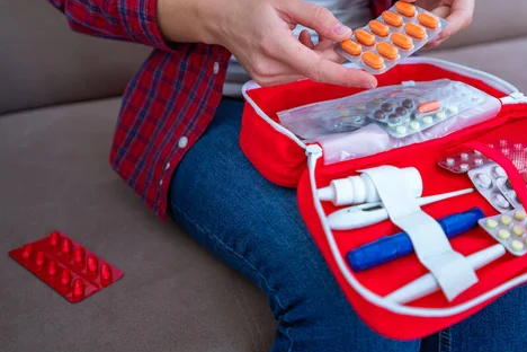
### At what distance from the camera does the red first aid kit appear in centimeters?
74.9 centimetres

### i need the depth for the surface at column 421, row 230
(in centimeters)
67.8 centimetres

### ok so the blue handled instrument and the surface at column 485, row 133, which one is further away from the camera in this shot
The surface at column 485, row 133

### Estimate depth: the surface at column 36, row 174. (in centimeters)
95.1 centimetres

